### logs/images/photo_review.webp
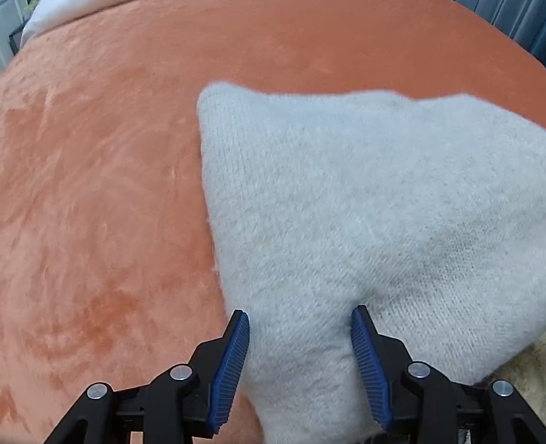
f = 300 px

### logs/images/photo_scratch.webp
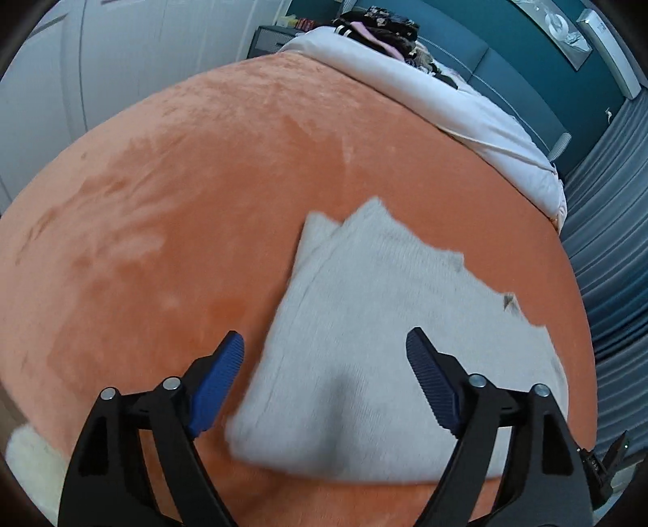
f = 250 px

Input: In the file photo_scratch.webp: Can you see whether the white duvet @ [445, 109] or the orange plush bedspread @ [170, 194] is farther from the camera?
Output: The white duvet sits farther back.
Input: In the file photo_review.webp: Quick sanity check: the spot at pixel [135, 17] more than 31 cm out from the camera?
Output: yep
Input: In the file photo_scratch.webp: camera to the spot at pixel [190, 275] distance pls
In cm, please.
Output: 19.8 cm, roughly.
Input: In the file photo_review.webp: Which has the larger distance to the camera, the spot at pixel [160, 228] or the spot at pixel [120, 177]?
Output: The spot at pixel [120, 177] is farther.
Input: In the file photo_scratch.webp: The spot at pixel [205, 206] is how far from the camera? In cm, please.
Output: Roughly 23.6 cm.
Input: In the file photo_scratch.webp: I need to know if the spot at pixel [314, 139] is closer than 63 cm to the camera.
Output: yep
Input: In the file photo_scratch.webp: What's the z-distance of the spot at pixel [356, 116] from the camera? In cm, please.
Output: Maybe 49.6 cm.
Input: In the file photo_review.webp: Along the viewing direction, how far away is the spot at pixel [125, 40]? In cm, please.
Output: The spot at pixel [125, 40] sits about 44.0 cm away.
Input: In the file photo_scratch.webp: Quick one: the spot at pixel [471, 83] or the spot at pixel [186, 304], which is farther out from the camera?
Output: The spot at pixel [471, 83] is the more distant one.
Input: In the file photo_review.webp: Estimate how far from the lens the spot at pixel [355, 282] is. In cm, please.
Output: Depth: 13.6 cm.
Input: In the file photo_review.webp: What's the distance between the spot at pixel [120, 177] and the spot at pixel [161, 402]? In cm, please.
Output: Roughly 24.4 cm in a straight line.
